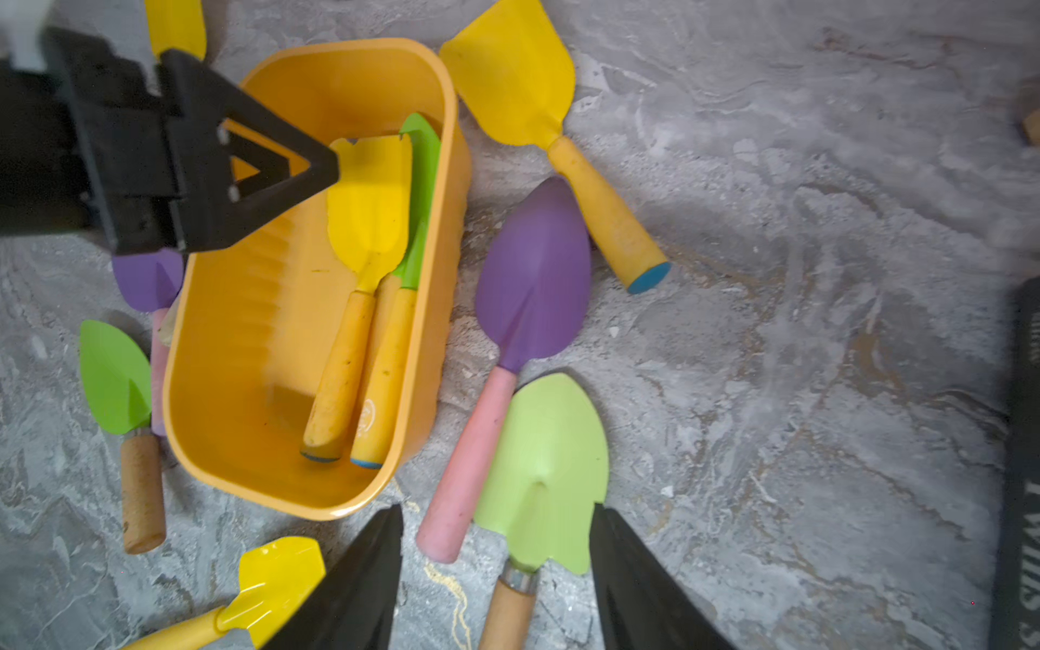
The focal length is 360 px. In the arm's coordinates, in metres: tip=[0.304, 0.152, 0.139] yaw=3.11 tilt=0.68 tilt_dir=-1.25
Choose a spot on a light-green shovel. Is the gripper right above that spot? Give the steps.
Light-green shovel: pixel (544, 467)
Spot straight below the gripper: (559, 450)
Gap right in the image ≈ -0.010 m
Gap up in the image ≈ -0.011 m
Image right, in the arm's axes = (cos(yaw), sin(yaw)) = (cos(3.11), sin(3.11)) = (-1.000, 0.032)
Image up, in the arm's axes = (-sin(yaw), cos(yaw)) = (-0.032, -1.000)
Move = gap right × image right + gap up × image up = -0.010 × (-1.000, 0.032) + (-0.011) × (-0.032, -1.000) = (0.010, 0.011) m
Goal = tip + move = (0.304, 0.152) + (0.010, 0.011) = (0.314, 0.163) m
Distance to move = √(0.010² + 0.011²) = 0.015 m
Lined up (within 0.02 m)? 0.015 < 0.02, so yes
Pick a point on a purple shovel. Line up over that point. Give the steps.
Purple shovel: pixel (535, 269)
Spot straight below the gripper: (559, 450)
Gap right in the image ≈ -0.011 m
Gap up in the image ≈ 0.101 m
Image right, in the arm's axes = (cos(yaw), sin(yaw)) = (cos(3.11), sin(3.11)) = (-1.000, 0.032)
Image up, in the arm's axes = (-sin(yaw), cos(yaw)) = (-0.032, -1.000)
Move = gap right × image right + gap up × image up = -0.011 × (-1.000, 0.032) + 0.101 × (-0.032, -1.000) = (0.008, -0.101) m
Goal = tip + move = (0.304, 0.152) + (0.008, -0.101) = (0.312, 0.051) m
Distance to move = √(0.008² + (-0.101)²) = 0.101 m
Lined up already (within 0.02 m)? 0.101 ≥ 0.02, so no
